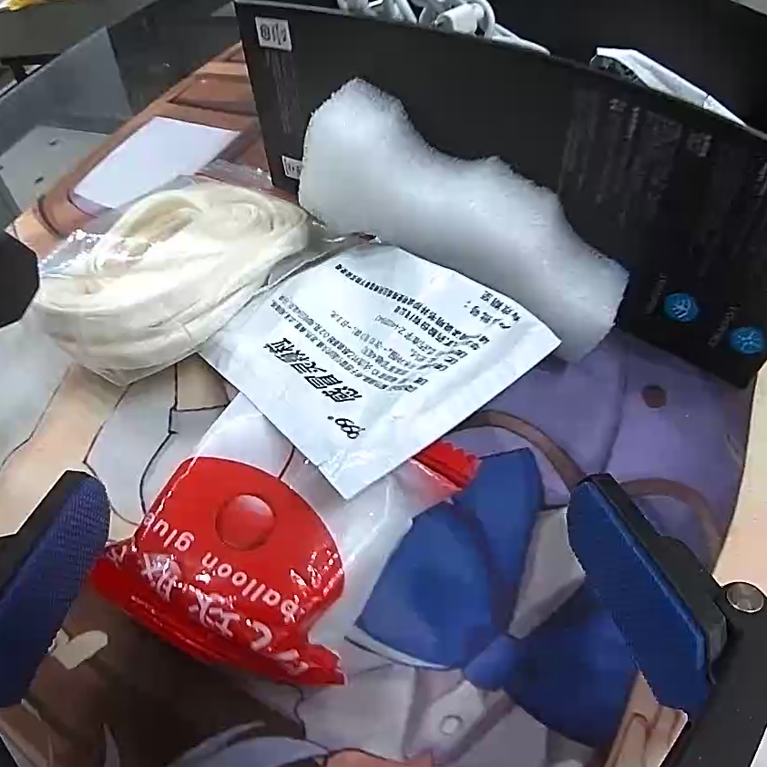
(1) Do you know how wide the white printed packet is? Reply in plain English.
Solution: 5.6 centimetres
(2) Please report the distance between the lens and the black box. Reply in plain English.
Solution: 11.2 centimetres, roughly.
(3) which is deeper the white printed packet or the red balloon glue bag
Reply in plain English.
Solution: The farther one is the white printed packet.
